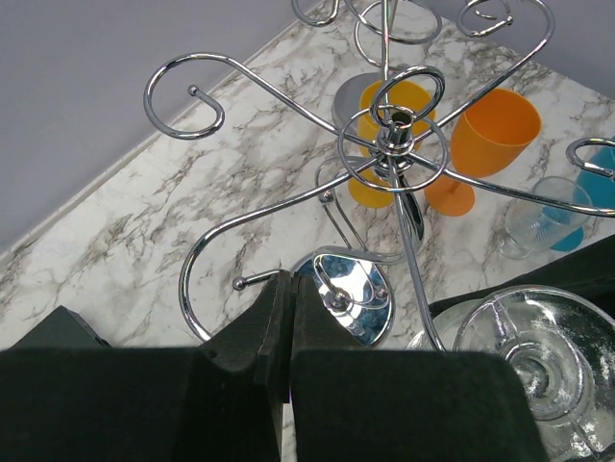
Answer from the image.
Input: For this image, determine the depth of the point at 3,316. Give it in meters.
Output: approximately 0.469 m
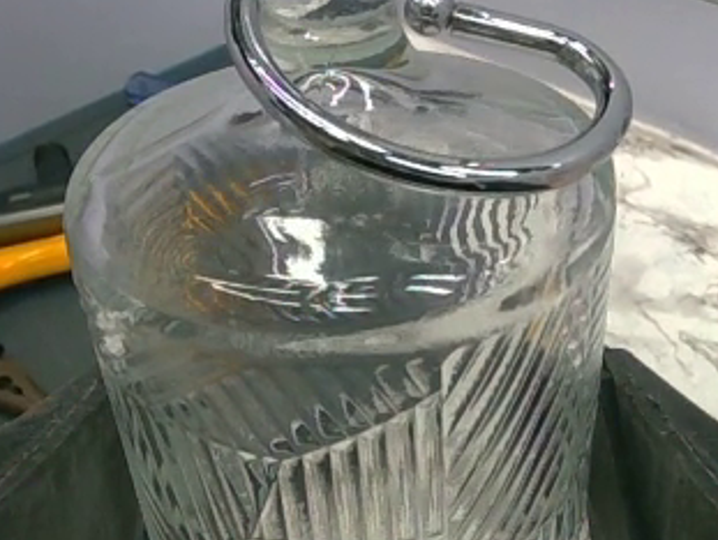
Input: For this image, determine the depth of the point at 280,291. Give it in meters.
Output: approximately 0.097 m
